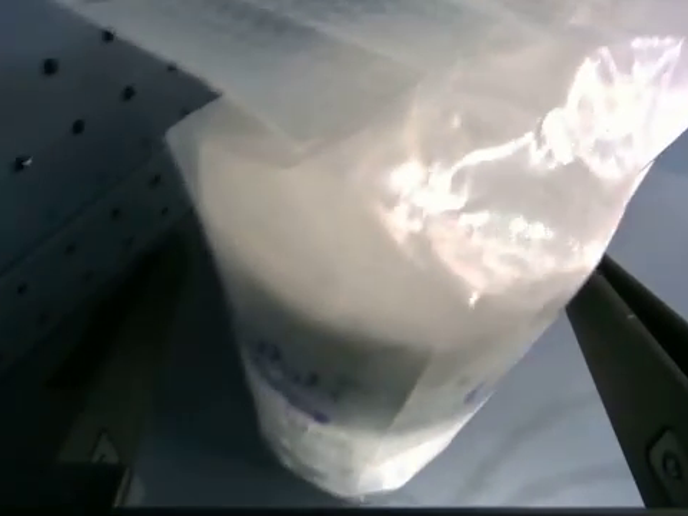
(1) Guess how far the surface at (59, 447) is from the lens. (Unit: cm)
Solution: 6.7 centimeters.
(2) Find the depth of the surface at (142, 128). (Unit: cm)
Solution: 20.6 centimeters.
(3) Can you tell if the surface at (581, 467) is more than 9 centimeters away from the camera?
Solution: Yep.
